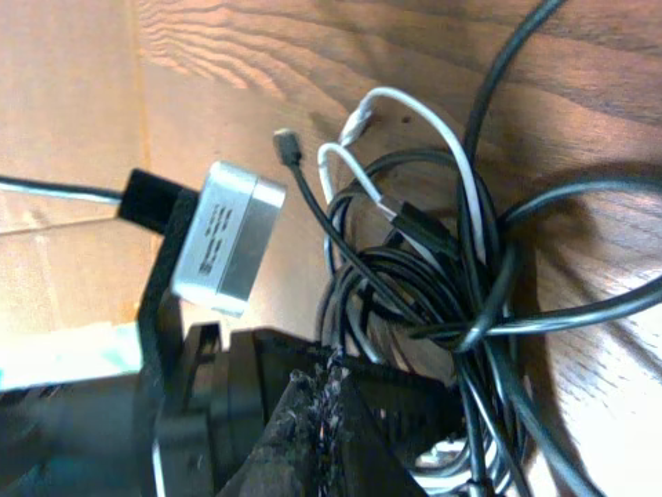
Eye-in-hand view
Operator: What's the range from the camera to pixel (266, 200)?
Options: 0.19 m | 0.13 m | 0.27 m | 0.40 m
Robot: 0.13 m
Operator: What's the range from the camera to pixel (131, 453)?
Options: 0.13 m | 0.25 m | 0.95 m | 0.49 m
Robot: 0.13 m
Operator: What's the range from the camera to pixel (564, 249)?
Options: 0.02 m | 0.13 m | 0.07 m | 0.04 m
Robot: 0.13 m
